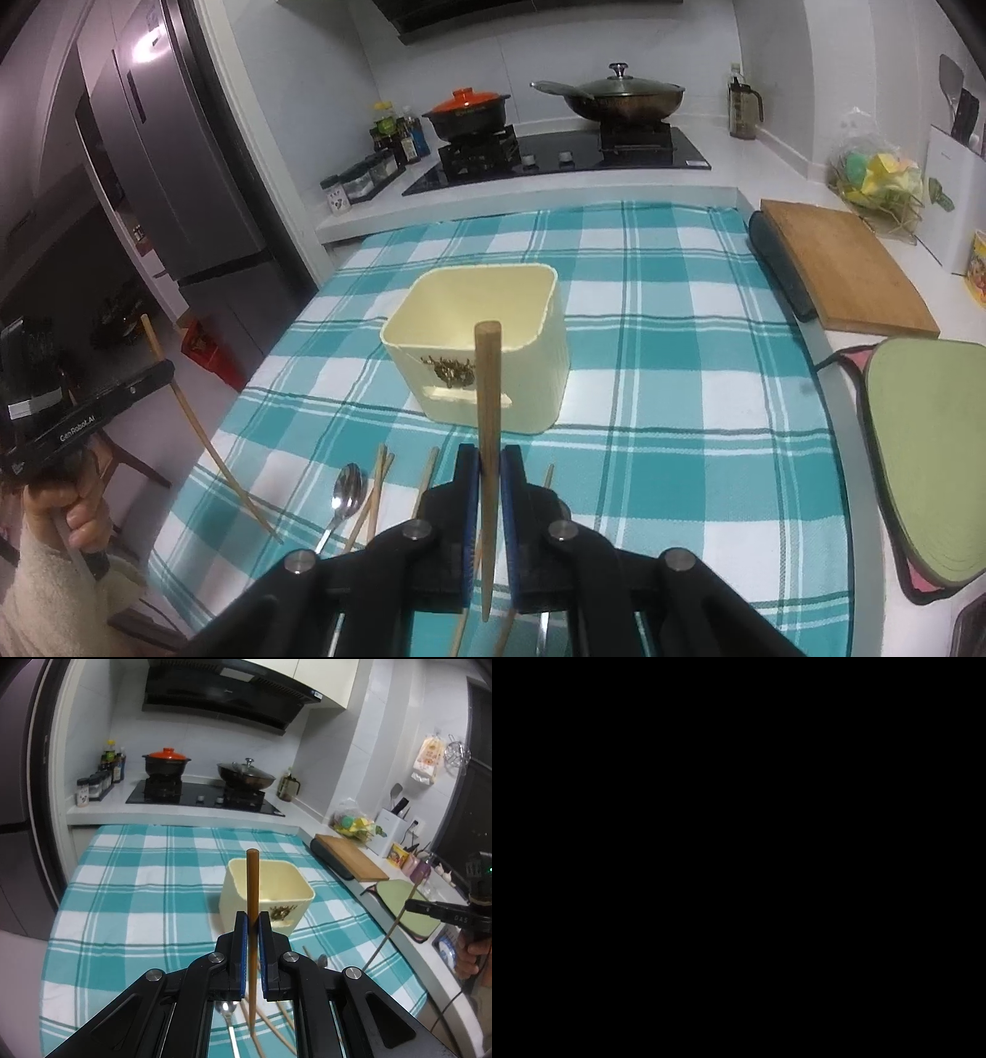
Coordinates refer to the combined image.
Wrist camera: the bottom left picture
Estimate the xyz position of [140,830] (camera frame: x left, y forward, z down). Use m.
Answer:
(0.377, 0.647, -0.103)

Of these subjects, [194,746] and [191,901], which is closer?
[191,901]

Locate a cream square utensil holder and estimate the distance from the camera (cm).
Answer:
(269, 893), 49.8 cm

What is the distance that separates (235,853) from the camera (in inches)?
26.48

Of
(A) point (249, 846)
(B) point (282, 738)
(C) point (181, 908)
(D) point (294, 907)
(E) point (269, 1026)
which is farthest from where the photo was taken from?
(B) point (282, 738)

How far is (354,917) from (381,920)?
0.093m

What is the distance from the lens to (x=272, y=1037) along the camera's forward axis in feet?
0.737

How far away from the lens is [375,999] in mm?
47

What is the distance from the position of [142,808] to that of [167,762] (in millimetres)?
261

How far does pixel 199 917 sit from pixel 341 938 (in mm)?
359

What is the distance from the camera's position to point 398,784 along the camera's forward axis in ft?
2.811

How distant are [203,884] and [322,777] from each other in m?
0.961

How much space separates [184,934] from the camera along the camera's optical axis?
36.8cm

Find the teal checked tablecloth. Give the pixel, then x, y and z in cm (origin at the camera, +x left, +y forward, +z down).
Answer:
[138, 885], at (26.4, 44.1, 6.4)

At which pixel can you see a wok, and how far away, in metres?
(246, 776), 0.894 metres

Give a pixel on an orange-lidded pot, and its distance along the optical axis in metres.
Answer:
(167, 765), 0.794 metres

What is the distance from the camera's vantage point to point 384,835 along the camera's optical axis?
0.882m

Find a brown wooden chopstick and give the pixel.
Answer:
[253, 885]

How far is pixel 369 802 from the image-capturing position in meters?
0.972

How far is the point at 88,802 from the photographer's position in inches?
23.92

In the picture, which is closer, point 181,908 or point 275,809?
point 181,908

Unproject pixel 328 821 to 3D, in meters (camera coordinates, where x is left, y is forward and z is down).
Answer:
(-0.474, 1.085, -0.214)
